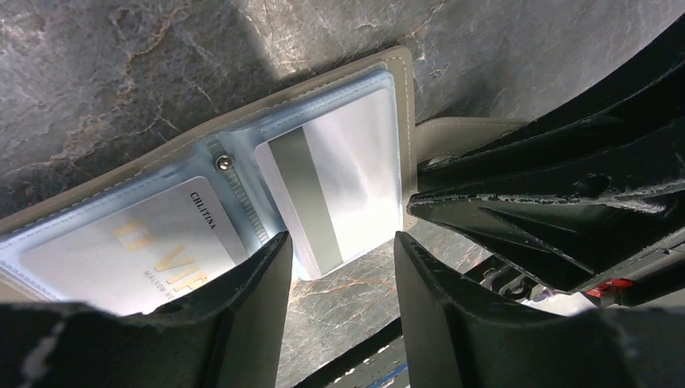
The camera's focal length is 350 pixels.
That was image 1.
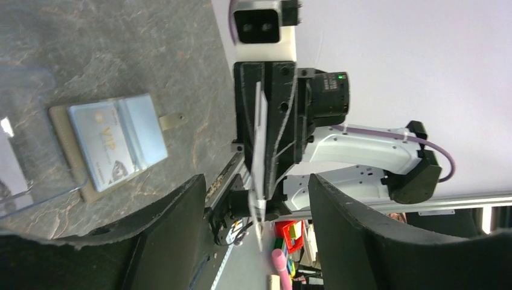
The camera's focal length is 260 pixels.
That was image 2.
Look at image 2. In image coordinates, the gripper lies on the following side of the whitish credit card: right.
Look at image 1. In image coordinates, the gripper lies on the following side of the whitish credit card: right.
